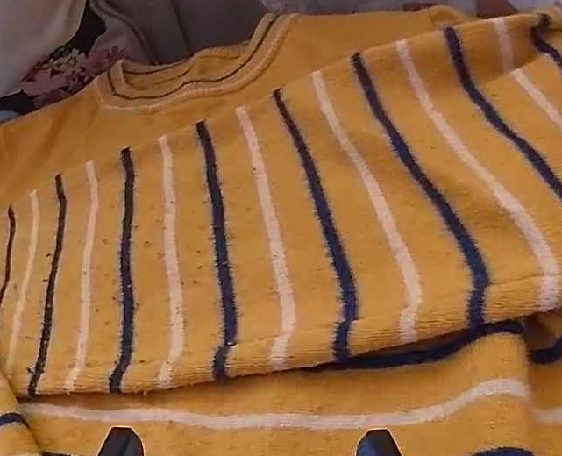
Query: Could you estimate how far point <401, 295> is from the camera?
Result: 16.6 cm
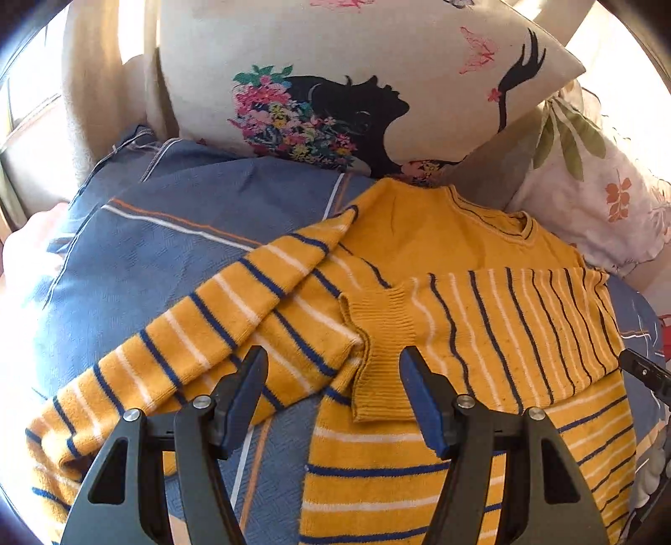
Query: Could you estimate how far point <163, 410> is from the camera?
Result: 10.5 cm
